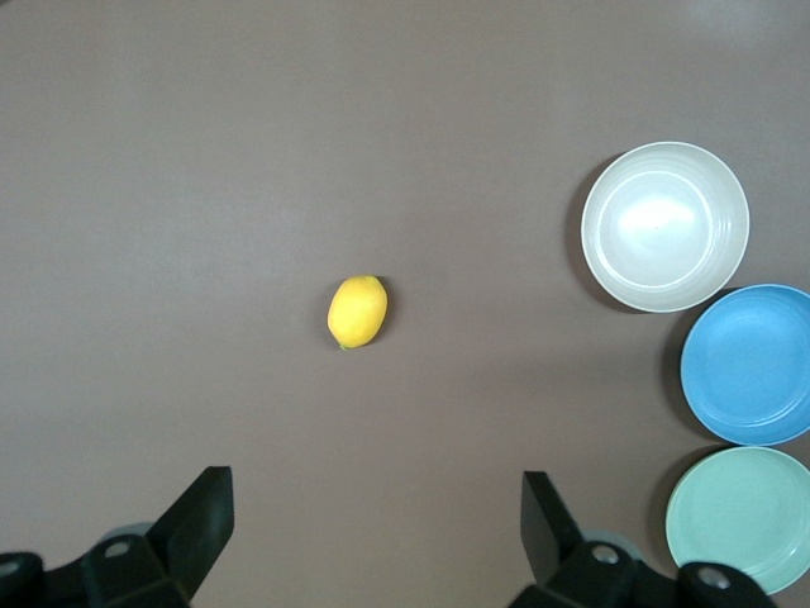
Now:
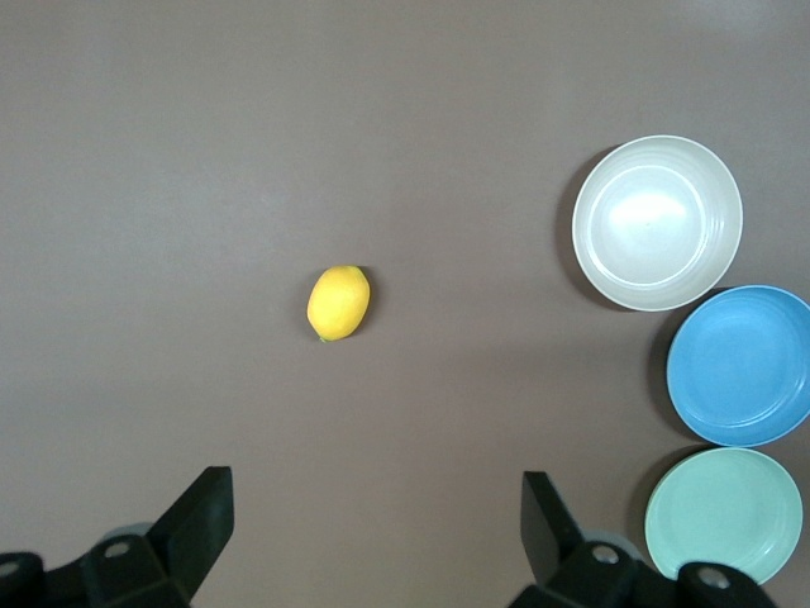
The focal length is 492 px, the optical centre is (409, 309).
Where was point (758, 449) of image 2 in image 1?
[777, 447]
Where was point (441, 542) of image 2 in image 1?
[462, 546]
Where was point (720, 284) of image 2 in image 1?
[730, 284]
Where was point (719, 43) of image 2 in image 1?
[718, 52]
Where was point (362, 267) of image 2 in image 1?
[380, 277]
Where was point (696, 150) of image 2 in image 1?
[700, 154]
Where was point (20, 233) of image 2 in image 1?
[58, 253]
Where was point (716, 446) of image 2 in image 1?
[734, 445]
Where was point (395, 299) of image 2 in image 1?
[412, 307]
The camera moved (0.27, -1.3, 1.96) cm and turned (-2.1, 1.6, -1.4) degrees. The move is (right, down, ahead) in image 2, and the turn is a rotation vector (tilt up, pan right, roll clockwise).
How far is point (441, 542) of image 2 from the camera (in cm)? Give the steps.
Same point in image 1: (462, 546)
Lens distortion: small
With the camera's turn undone = (462, 546) rotated by (2.1, -1.6, 1.4) degrees = (442, 525)
Parallax in y = 525 - 542 = -17 px
Pixels from centre = 525 - 309 = 216 px
Depth = (focal length × move down - pixels from centre × move ahead) / parallax = (492 × (-1.3) - 216 × 1.96) / (-17) = (-639.6 - 423.36) / (-17) = -1062.96 / (-17) = 62.5 cm
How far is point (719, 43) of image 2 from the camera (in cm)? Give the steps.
Same point in image 1: (718, 52)
Lens distortion: small
With the camera's turn undone = (718, 52) rotated by (2.1, -1.6, 1.4) degrees = (711, 41)
Parallax in x = 711 - 719 = -8 px, too small to triangulate
Depth by eye ≈ 55.5 cm
